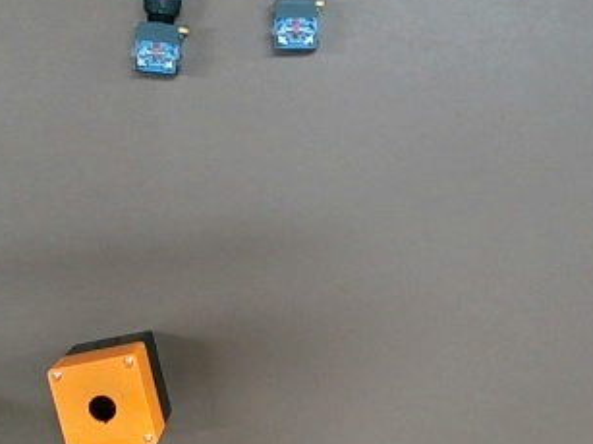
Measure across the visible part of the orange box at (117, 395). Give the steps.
True size ≈ 8.4 cm
Edges: (57, 409), (162, 385)
Size in pixels = sqrt((162 - 57)^2 + (409 - 385)^2) = 108 px
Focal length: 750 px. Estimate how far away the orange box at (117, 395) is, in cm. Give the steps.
Distance = focal length * true size / size in pixels = 750 * 8.4 / 108 = 58.3 cm
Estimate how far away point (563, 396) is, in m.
0.654
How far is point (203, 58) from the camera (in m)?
0.611
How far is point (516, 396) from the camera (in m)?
0.654
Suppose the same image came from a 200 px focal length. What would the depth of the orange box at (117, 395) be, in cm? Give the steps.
Distance = focal length * true size / size in pixels = 200 * 8.4 / 108 = 15.6 cm
